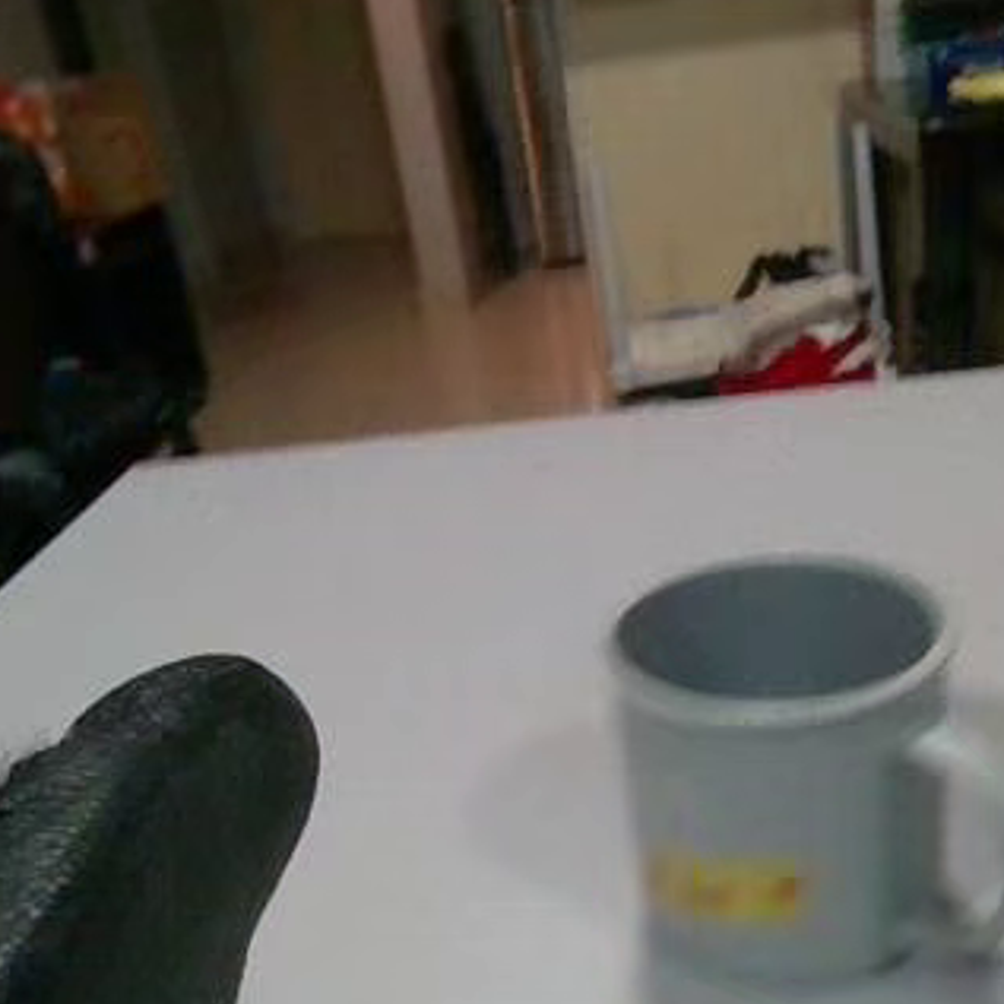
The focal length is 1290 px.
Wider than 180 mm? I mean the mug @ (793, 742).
no
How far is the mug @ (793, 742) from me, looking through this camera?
around 274 mm
